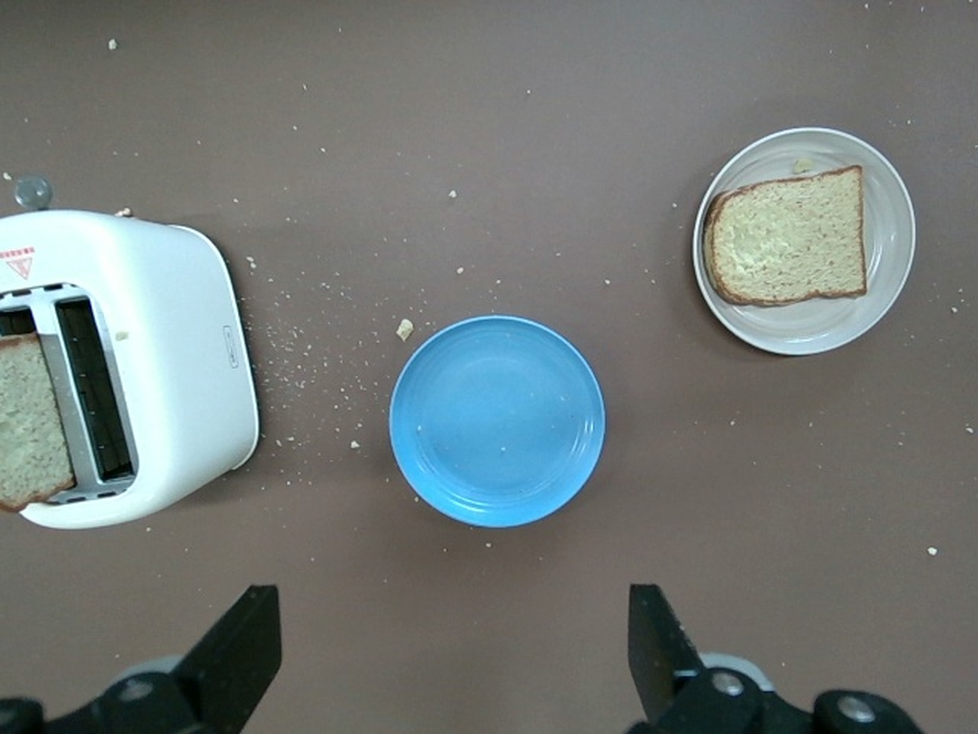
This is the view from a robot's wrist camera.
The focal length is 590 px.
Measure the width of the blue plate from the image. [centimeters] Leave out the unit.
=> 19.7
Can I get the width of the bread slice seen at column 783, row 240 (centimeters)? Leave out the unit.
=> 14.1
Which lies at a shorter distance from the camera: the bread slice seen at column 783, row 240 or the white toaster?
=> white toaster
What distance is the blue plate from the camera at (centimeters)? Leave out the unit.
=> 56.0
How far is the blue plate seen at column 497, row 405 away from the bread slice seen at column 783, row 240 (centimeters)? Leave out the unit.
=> 29.6
